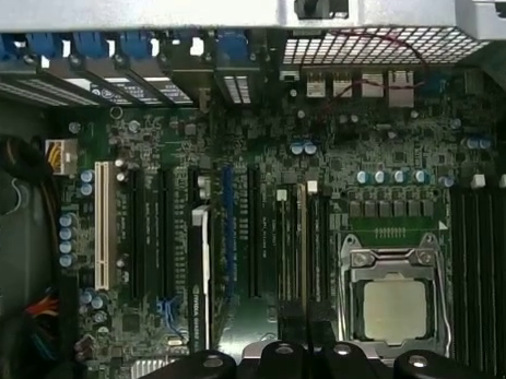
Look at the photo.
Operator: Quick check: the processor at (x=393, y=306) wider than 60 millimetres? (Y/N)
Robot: N.
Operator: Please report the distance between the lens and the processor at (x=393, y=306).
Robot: 297 millimetres.
